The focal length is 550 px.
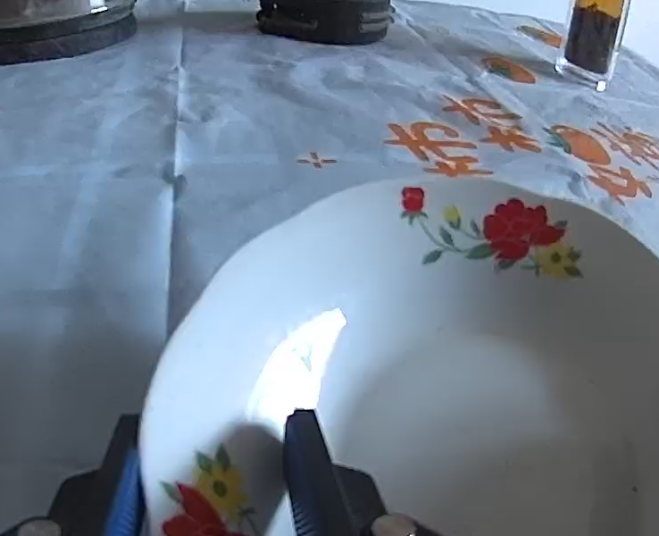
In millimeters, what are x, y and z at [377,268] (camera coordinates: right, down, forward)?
(14, 0, 162)

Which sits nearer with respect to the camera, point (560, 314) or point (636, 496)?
point (636, 496)

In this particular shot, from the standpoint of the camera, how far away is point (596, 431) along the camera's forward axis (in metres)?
0.15

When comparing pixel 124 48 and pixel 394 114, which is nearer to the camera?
pixel 394 114

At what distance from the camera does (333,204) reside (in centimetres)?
15.8

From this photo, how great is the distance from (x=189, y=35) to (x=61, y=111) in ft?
0.62

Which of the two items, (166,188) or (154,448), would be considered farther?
(166,188)

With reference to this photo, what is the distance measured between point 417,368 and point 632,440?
7.6 cm

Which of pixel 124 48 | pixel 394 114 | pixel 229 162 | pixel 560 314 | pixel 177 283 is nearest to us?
pixel 560 314

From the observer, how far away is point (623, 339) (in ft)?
0.53

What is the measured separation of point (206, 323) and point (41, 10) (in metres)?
0.42

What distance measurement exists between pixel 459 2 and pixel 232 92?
66.35 inches

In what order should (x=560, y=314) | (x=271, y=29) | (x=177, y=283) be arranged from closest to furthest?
(x=560, y=314)
(x=177, y=283)
(x=271, y=29)

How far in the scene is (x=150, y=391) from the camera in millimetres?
108

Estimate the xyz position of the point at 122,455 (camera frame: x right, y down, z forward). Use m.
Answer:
(-0.038, 0.036, 0.094)

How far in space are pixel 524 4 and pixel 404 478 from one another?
80.52 inches

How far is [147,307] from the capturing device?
0.20 meters

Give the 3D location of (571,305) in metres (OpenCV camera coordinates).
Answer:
(0.081, 0.012, 0.169)

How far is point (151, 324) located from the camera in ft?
0.63

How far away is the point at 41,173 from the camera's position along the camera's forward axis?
0.861ft

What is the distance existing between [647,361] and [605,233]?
0.04 meters

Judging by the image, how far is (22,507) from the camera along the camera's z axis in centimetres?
12.8

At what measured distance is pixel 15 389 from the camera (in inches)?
6.24
